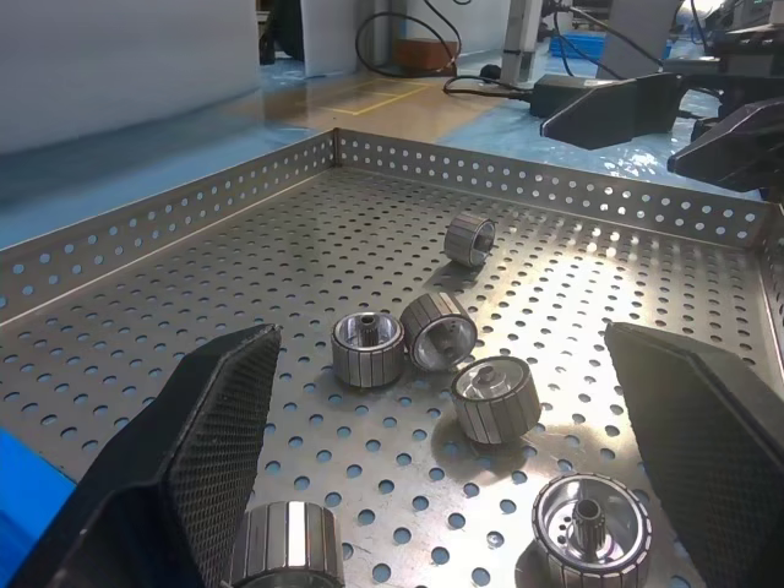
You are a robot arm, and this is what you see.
Question: Say how far the ribbed roller seen at (494, 392) is from the metal roller seen at (439, 327). In cm, please. No need to be exact. Just the number.
Answer: 5

Question: Do you know how wide the ribbed roller seen at (494, 392) is (cm)? No need to be exact. Just the number.
Answer: 3

Question: How far off is the metal roller seen at (439, 327) from whoever took this picture (cm)? No need to be exact. Just the number.
Answer: 24

Question: In this picture, how far from the camera is the ribbed roller seen at (494, 392) (cm)? No need to be exact. Just the number.
Answer: 19

